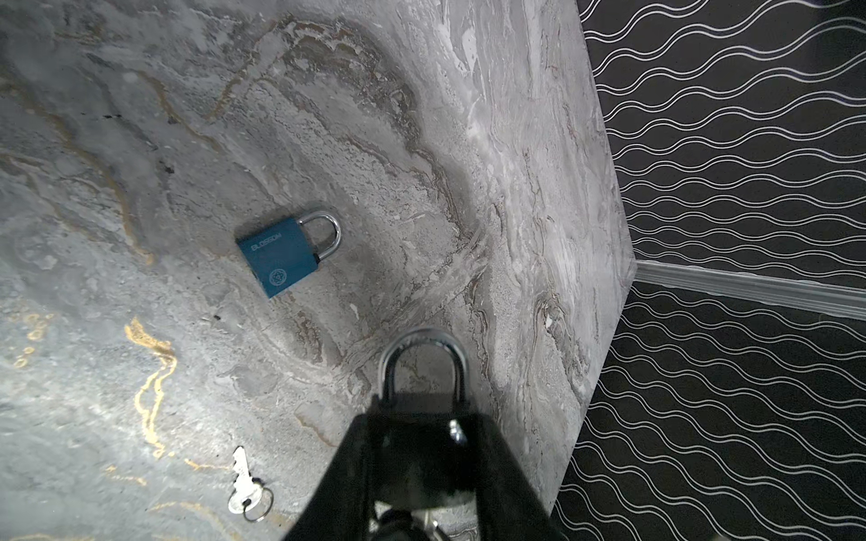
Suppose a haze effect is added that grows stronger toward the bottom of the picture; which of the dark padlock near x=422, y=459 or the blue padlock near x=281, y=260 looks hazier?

The dark padlock

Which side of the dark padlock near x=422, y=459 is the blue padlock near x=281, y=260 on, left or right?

Left

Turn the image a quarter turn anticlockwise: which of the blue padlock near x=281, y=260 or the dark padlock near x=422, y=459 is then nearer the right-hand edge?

The dark padlock

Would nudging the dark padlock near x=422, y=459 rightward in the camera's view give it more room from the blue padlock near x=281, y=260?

Yes

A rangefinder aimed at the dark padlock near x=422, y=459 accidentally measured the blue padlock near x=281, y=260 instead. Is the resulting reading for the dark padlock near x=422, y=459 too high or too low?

Too high

